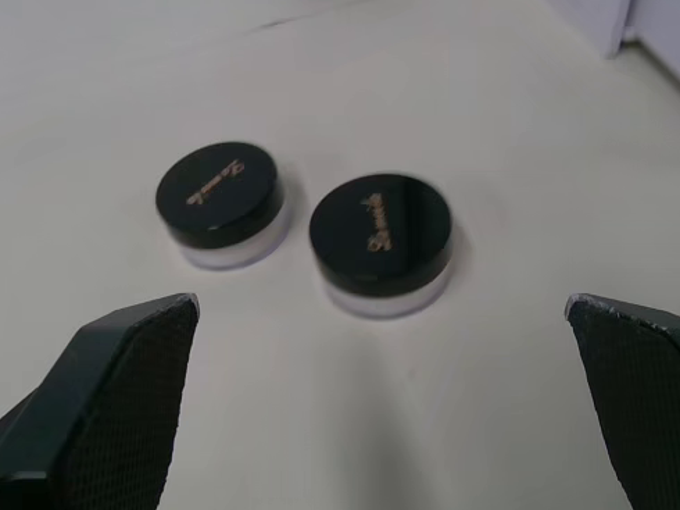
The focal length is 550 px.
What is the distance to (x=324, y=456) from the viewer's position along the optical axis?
166 millimetres

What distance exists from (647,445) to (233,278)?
0.17m

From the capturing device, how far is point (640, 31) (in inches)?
10.31

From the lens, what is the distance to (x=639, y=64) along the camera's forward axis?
0.893ft

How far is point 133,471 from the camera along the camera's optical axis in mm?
69

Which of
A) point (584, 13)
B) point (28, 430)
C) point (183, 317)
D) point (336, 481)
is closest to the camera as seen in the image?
point (28, 430)

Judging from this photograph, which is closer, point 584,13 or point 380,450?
point 380,450

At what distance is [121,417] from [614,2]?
0.943 feet

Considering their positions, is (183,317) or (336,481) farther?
(336,481)

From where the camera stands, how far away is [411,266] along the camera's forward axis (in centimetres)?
18.2

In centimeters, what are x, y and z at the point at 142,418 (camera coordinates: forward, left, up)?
(7.2, 2.7, -2.2)

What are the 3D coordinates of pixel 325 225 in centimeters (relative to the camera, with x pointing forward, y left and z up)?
(19.8, 0.5, 1.1)

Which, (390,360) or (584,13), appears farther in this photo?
(584,13)

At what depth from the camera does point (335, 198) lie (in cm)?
20.6

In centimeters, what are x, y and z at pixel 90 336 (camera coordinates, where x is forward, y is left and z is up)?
(7.2, 3.3, -1.1)

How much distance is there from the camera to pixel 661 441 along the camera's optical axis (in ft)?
0.24

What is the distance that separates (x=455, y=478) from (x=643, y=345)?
0.09m

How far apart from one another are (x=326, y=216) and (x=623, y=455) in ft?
0.45

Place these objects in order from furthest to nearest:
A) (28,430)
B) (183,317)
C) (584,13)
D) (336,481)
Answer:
1. (584,13)
2. (336,481)
3. (183,317)
4. (28,430)

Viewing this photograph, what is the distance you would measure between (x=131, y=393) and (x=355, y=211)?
14.0 cm

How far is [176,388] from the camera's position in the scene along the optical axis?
0.09 m

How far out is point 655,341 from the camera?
7.5 cm

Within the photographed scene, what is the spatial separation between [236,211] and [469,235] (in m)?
0.09
